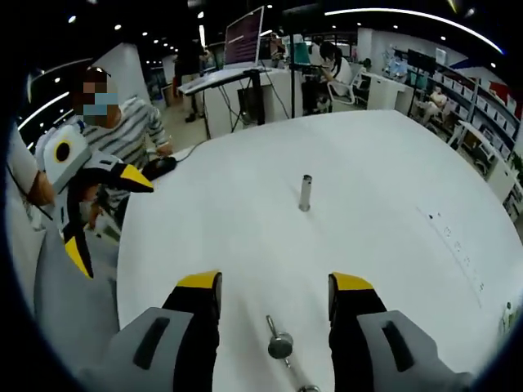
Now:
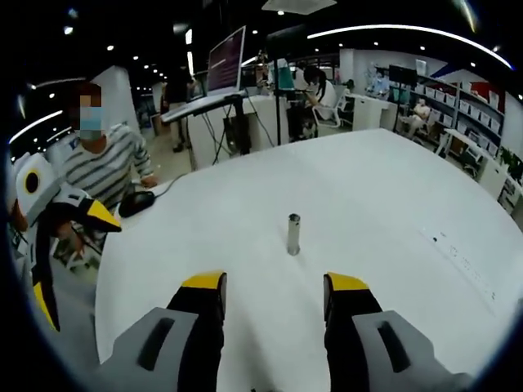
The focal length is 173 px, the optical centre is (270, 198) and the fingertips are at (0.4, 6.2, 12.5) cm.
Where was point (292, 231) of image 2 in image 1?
[304, 189]
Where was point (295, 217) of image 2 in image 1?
[307, 177]
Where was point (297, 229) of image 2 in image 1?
[308, 188]
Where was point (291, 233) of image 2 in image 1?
[303, 192]
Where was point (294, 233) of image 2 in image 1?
[306, 192]
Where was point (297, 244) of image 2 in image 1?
[307, 203]
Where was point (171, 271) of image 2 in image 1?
[189, 232]
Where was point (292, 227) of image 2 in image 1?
[305, 186]
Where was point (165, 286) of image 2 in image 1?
[184, 246]
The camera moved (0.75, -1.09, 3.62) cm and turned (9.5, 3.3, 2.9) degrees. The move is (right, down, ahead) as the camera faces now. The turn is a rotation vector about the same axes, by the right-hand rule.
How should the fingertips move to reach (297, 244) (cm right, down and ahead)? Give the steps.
Same point in image 1: (307, 203)
Lens distortion: too large to triangulate
Depth by eye ≈ 21.4 cm
Right of the camera = (x - centre x) × depth / focal length = (297 - 270) × 21.4 / 173 = 3.3 cm
Down from the camera = (y - centre y) × depth / focal length = (244 - 198) × 21.4 / 173 = 5.7 cm
From the fingertips = (right, down, depth) - fingertips = (3.3, 5.7, 21.4) - (0.4, 6.2, 12.5) = (2.9, -0.5, 8.9) cm
If I closed now, would that point be between the fingertips? no
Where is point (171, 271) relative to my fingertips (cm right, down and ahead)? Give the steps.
Same point in image 1: (189, 232)
Lens distortion: too large to triangulate
Depth by eye ≈ 20.4 cm
Right of the camera ≈ -14.3 cm
Down from the camera ≈ 10.5 cm
From the fingertips = (right, down, depth) - fingertips = (-14.3, 10.5, 20.4) - (0.4, 6.2, 12.5) = (-14.7, 4.3, 7.9) cm
If I closed now, would that point be between the fingertips? no
